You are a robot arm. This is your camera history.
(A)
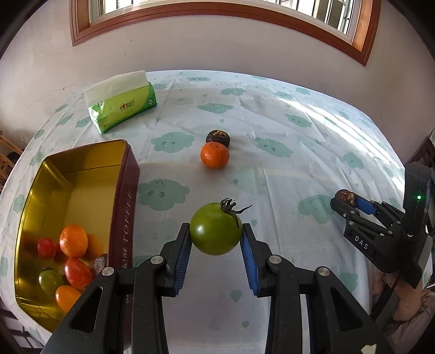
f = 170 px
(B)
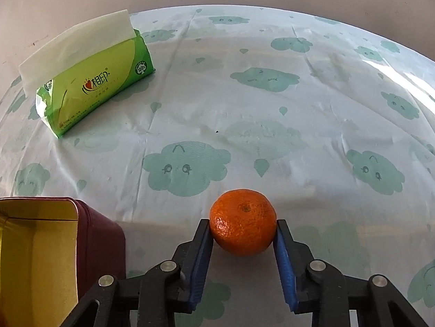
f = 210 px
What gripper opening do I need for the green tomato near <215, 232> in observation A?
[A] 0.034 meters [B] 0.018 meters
A

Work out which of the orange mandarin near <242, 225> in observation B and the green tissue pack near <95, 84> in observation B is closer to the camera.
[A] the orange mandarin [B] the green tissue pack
A

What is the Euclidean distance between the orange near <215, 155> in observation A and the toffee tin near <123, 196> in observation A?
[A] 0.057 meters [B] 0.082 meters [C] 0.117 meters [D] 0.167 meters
C

